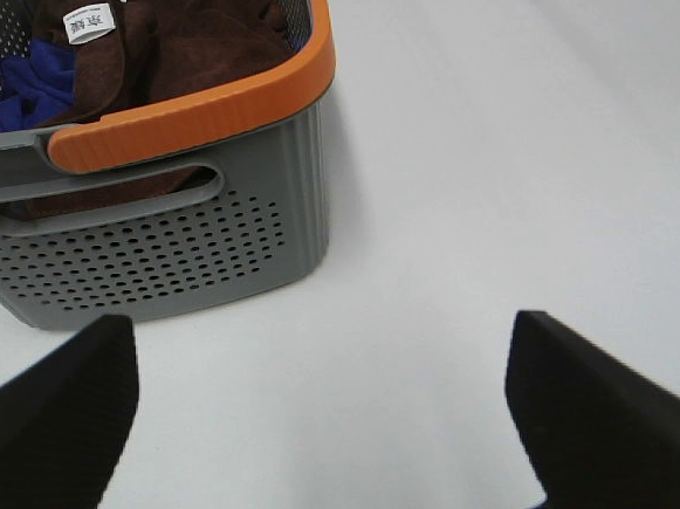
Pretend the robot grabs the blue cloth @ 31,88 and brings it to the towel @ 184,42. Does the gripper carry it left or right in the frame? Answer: Right.
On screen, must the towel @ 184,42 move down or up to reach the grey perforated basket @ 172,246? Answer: Down.
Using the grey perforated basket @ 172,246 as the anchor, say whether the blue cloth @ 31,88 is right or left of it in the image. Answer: Left.
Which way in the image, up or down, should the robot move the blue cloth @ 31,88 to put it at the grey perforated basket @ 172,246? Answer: Down.
